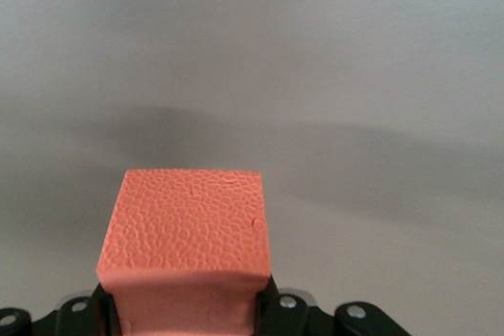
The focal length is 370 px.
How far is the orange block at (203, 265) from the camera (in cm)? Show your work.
Real size ≈ 5.9 cm
Opposite edges: (97, 265), (269, 265)
Apparent size = 269 − 97 = 172 px
Distance = focal length × real size / apparent size = 370 × 5.9 / 172 = 12.7 cm
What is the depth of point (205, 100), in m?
0.29
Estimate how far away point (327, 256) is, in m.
0.32
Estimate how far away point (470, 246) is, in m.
0.29
